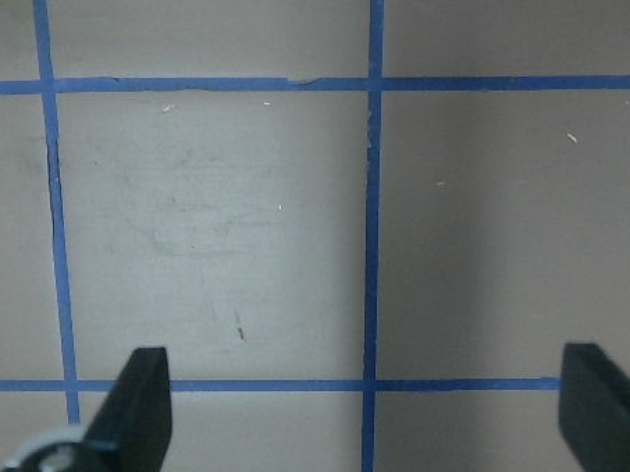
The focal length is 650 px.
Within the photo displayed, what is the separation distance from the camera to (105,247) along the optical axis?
501 mm

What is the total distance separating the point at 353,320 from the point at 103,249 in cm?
20.1

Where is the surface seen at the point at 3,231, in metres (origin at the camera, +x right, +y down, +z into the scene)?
(-0.238, -0.003, 0.498)

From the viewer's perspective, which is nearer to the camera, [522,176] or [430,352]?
[522,176]

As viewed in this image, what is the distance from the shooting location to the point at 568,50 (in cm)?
46.3

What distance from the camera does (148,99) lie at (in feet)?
1.55

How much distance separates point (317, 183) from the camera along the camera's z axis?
48.8cm

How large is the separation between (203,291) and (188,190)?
3.19 inches

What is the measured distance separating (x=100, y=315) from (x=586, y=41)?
420 millimetres

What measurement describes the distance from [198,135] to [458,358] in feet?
0.88

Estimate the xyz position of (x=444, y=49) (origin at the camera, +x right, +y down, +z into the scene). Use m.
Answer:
(0.093, -0.135, 0.463)

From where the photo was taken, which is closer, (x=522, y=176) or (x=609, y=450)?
(x=609, y=450)

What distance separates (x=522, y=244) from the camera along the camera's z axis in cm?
50.0

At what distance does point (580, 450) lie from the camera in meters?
0.14

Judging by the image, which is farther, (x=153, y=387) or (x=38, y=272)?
(x=38, y=272)

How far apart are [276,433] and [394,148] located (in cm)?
25.1

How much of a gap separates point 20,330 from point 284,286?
0.21 m

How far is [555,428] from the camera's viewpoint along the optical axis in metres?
0.54

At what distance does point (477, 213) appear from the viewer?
0.49 meters

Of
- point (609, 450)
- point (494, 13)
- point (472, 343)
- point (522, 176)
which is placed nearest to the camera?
point (609, 450)

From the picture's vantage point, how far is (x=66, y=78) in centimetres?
46.8

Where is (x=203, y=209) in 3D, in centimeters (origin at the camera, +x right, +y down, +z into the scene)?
(-8.4, -2.0, 49.3)

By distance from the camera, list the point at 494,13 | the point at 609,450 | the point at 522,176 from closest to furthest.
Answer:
the point at 609,450 → the point at 494,13 → the point at 522,176
